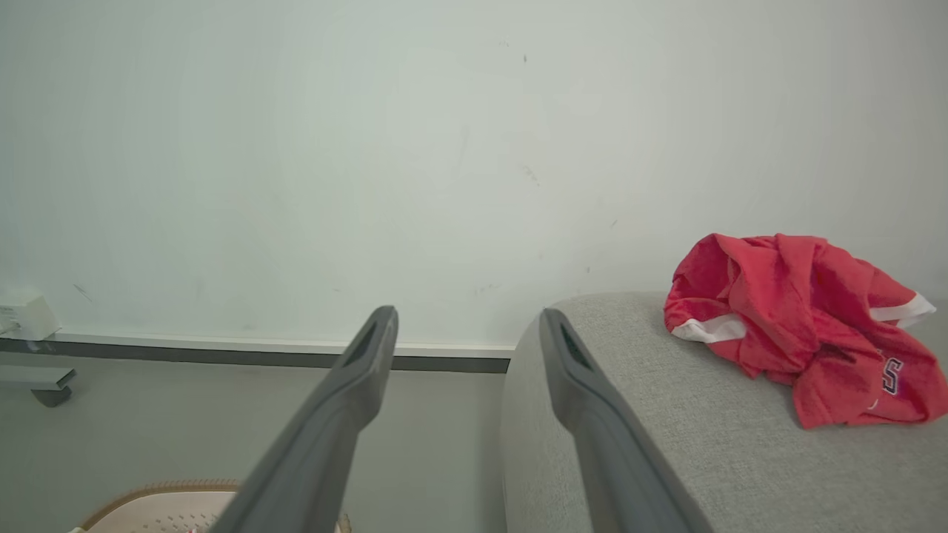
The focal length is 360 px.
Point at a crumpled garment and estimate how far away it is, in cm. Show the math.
Pixel: (799, 326)
Endpoints: (784, 384), (863, 261)
Size in the image = √((863 − 784)² + (384 − 261)²) = 146 px
True size ≈ 10.3 cm
Distance = focal length × true size ÷ size in the image = 360 × 10.3 ÷ 146 = 25.4 cm
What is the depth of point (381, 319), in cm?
10.1
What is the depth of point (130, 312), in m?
0.744
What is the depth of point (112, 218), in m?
0.643
